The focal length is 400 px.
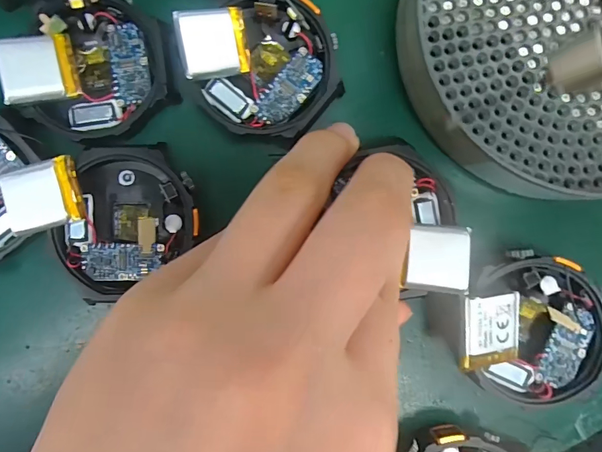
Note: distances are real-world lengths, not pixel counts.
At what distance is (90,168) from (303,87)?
76 mm

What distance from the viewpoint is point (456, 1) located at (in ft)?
0.46

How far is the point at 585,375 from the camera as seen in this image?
149mm

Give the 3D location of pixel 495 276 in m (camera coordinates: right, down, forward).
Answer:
(0.060, 0.016, 0.141)

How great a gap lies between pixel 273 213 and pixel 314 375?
35 mm

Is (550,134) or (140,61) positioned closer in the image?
(140,61)

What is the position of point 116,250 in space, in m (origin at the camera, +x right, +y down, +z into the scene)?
(-0.062, 0.008, 0.126)

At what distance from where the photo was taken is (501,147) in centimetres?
14.5

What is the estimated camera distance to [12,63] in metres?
0.11

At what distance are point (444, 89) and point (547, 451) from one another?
0.419 feet

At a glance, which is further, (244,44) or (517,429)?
(517,429)

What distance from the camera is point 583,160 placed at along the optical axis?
0.489ft

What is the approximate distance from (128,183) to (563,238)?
0.501 feet

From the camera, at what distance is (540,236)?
154mm

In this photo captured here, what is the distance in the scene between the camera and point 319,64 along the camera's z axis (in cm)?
13.5

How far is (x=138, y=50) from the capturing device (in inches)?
4.94

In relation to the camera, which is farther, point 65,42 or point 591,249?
point 591,249

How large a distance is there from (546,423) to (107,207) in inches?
6.68

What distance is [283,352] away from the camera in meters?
0.07

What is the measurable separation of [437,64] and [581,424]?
0.438 feet

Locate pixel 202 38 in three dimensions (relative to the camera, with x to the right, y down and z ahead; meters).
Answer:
(-0.032, -0.059, 0.121)
